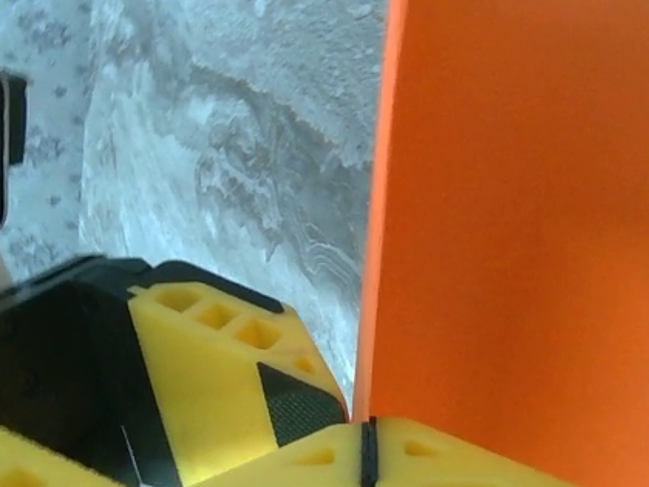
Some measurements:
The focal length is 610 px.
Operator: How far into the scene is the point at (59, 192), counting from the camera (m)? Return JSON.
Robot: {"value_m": 0.661}
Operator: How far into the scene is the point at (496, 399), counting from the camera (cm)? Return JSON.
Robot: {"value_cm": 15.0}
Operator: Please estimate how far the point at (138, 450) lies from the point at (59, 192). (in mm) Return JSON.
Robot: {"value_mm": 551}
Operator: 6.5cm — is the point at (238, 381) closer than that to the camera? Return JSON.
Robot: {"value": false}
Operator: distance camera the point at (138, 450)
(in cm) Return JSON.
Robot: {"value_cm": 17.3}
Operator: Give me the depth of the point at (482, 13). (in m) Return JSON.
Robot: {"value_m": 0.152}
